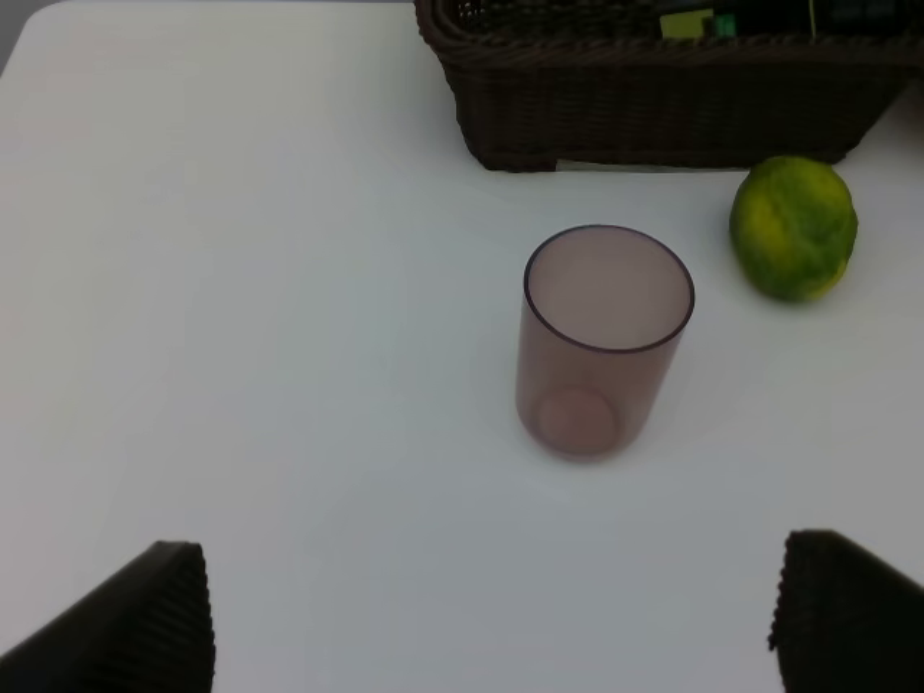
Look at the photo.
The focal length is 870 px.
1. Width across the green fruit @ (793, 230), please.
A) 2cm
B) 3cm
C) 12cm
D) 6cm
D
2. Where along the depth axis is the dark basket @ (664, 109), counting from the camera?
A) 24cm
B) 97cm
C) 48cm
C
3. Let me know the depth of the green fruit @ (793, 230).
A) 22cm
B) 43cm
B
